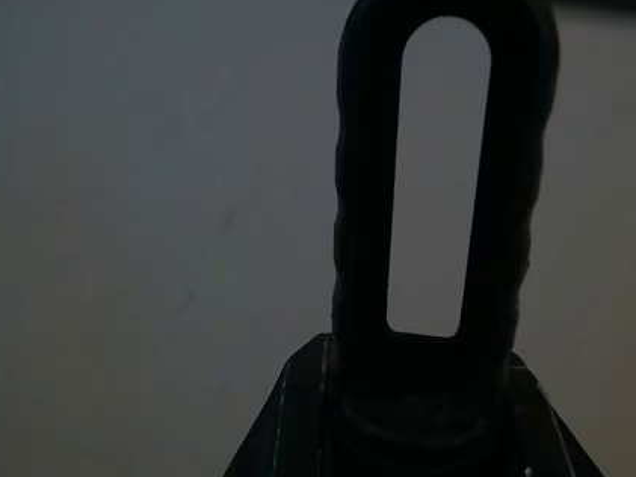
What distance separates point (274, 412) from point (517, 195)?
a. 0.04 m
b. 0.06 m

a

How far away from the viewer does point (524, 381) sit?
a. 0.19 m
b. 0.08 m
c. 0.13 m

b

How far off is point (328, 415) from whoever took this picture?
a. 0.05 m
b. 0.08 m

b

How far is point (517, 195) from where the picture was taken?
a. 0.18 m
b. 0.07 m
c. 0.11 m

b

